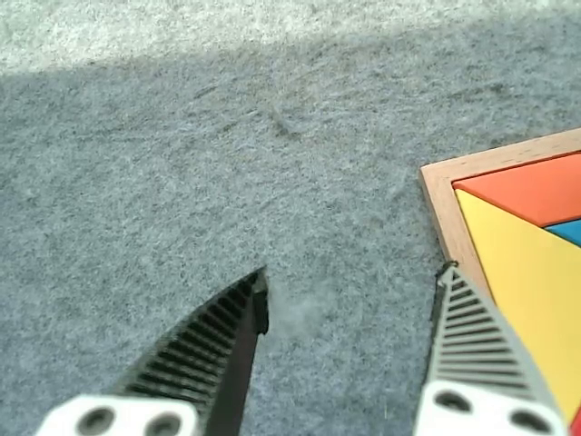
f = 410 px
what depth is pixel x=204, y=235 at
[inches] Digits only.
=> 7
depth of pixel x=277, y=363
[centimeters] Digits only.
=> 17
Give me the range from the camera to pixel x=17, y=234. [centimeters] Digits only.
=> 21
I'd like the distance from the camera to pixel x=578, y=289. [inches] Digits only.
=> 6
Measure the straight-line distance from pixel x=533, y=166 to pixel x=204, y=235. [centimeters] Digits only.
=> 14
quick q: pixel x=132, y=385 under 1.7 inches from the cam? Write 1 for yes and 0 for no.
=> 0
